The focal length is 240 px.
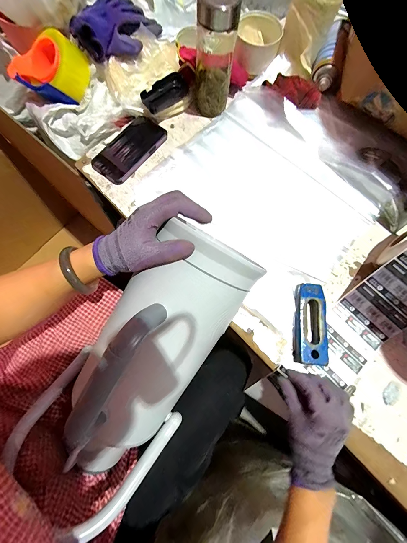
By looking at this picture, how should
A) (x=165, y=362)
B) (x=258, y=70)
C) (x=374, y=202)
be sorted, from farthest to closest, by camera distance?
1. (x=258, y=70)
2. (x=374, y=202)
3. (x=165, y=362)

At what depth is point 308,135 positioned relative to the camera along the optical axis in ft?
1.627

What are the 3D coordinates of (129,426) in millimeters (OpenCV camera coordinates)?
(-100, 209, 320)

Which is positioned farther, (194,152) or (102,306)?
(194,152)

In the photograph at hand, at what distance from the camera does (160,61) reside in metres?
0.539

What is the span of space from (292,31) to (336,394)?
730 millimetres

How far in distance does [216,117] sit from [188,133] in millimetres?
72

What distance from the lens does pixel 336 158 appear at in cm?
48.5

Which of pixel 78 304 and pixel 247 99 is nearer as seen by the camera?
pixel 78 304

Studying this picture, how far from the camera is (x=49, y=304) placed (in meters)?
0.332

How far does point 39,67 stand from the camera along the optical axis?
0.516 m

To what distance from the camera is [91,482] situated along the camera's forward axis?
0.378 metres

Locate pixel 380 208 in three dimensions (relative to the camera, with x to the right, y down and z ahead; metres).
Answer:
(0.349, -0.124, 0.466)

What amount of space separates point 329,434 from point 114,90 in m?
0.733

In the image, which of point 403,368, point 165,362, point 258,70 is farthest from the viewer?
point 258,70

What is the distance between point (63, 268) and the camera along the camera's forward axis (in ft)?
1.028

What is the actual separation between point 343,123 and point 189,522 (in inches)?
34.17

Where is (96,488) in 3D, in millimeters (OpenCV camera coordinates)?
(-169, 344, 375)

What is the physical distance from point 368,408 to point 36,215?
124.4cm

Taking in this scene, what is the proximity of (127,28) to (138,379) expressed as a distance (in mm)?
686

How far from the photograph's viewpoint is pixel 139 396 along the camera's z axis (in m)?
0.312

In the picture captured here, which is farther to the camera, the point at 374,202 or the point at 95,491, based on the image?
the point at 374,202

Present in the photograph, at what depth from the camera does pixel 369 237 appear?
482 millimetres
